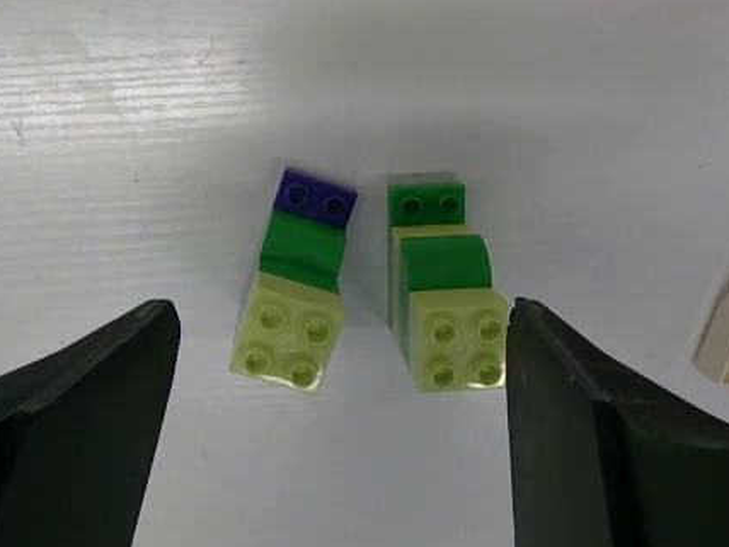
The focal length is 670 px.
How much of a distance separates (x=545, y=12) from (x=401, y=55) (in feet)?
0.204

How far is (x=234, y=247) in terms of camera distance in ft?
0.921

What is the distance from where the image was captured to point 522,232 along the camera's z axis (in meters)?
0.295

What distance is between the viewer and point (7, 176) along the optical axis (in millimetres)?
261

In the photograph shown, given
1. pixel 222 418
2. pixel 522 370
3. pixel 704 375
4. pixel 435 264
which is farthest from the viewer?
pixel 704 375

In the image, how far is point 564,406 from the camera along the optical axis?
0.102 meters

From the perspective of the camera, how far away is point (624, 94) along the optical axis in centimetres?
28.4

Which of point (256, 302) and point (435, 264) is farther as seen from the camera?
point (435, 264)

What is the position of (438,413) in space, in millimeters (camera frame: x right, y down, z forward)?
(34, 64, 314)

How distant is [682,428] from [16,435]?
7.9 centimetres

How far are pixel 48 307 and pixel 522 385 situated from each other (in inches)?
8.65

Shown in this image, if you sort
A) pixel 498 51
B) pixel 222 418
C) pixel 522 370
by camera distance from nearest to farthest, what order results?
pixel 522 370
pixel 498 51
pixel 222 418

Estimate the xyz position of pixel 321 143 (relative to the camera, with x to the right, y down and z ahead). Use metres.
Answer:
(-0.018, -0.053, 0.273)

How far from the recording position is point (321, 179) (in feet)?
0.905

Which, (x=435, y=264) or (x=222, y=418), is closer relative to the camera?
(x=435, y=264)

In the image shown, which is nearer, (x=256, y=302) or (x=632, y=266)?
(x=256, y=302)

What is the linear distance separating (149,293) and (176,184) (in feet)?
0.159

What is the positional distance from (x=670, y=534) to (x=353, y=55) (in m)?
0.233

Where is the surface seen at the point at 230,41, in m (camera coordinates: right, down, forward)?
(-0.053, -0.091, 0.258)

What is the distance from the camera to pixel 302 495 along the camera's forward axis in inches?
12.49

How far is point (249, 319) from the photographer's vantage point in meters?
0.221

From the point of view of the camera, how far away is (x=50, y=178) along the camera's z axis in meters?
0.263

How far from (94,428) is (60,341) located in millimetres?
200
